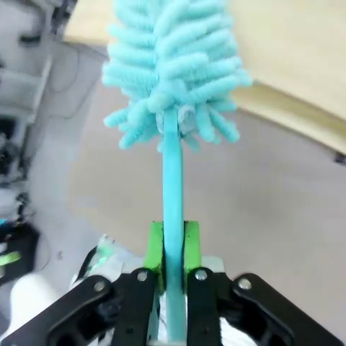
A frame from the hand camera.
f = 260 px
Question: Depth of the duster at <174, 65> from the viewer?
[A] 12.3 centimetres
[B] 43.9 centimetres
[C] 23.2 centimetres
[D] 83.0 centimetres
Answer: A

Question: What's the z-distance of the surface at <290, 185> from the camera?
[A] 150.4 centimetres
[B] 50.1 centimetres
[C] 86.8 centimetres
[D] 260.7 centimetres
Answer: B

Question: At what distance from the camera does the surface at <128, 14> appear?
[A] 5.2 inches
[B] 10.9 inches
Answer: A

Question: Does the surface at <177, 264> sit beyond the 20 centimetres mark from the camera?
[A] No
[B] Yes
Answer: A

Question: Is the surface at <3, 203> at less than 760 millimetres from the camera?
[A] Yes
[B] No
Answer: B

